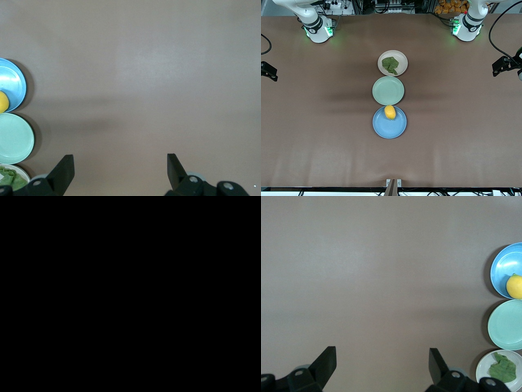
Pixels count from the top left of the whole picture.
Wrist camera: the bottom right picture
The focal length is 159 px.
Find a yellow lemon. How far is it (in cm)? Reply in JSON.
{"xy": [514, 286], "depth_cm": 53.4}
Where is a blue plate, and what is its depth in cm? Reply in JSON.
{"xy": [498, 265], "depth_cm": 56.7}
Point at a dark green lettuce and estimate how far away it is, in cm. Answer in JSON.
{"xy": [502, 367], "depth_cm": 61.9}
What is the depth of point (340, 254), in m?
0.574
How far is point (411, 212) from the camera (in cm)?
55.1
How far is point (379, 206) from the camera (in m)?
0.549
